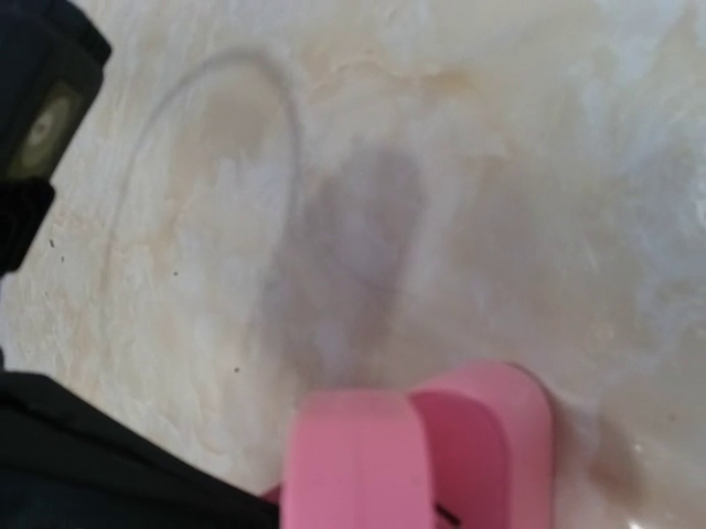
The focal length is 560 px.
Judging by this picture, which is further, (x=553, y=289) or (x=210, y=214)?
(x=210, y=214)

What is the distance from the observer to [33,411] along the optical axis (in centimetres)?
10.2

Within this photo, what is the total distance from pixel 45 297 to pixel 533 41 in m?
0.36

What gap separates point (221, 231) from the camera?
0.701 feet

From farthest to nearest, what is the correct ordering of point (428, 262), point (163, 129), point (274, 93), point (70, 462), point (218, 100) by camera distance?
point (163, 129), point (218, 100), point (274, 93), point (428, 262), point (70, 462)

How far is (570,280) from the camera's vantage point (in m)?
0.12

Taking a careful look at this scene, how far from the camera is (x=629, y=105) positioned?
0.11 meters

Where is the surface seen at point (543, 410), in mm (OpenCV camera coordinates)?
(43, 32, 118)

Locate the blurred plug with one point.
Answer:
(353, 463)

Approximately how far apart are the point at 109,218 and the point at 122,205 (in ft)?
0.06

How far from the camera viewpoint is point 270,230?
19.2 centimetres

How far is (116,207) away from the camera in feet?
0.94

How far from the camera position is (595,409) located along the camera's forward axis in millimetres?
114

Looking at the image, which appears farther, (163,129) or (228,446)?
(163,129)

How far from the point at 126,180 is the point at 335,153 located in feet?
0.50

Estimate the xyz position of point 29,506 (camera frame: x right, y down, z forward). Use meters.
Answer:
(-0.052, 0.040, 0.081)

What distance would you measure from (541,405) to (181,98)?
0.20 m

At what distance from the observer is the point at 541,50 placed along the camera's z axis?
0.12 meters
